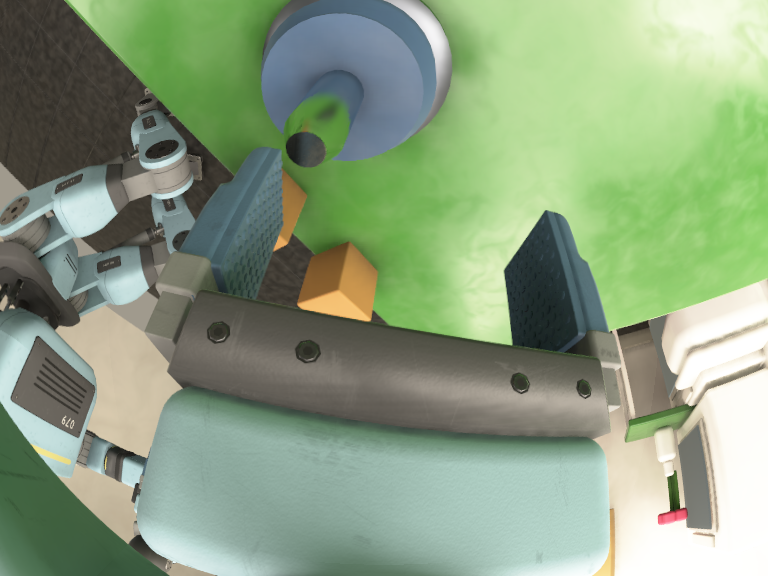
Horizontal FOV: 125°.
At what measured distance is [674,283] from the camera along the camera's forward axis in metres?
0.314

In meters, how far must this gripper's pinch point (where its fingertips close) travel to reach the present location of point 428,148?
0.138

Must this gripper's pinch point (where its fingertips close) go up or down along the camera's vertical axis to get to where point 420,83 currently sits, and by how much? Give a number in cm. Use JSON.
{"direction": "up", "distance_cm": 7.4}

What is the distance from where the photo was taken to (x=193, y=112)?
0.225 m

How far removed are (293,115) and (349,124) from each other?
0.025 m

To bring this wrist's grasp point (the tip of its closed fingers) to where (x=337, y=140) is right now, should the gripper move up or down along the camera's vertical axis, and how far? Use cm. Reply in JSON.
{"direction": "up", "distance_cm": 2.9}

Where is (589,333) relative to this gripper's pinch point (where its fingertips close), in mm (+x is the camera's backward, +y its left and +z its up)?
(42, -49, -40)

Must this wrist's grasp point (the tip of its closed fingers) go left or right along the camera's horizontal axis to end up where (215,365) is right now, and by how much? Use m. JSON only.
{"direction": "left", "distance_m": 0.040}

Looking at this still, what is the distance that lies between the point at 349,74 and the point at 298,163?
62 mm

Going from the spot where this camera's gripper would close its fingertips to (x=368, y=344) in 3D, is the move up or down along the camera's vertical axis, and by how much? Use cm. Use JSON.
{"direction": "down", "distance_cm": 3.8}

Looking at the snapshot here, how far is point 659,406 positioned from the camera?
1.567 metres

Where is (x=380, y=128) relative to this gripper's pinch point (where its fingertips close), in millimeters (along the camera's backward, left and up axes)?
(-48, 11, 58)

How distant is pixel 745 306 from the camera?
80.9 centimetres

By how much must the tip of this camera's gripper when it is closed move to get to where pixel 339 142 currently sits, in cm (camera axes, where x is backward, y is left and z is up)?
(0.0, 2.6, 2.9)

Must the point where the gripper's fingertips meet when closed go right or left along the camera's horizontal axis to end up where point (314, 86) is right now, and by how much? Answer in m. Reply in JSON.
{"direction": "left", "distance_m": 0.041}

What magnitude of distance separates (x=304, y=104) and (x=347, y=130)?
2.1cm

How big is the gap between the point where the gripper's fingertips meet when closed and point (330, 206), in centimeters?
18.1

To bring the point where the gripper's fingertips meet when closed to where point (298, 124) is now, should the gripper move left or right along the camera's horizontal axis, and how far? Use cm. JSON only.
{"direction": "left", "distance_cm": 4.1}

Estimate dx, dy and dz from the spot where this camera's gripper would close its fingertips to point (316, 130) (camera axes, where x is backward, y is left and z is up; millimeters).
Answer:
(10, 34, 30)

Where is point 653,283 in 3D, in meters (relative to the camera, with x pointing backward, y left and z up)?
(-0.319, -0.307, 0.005)
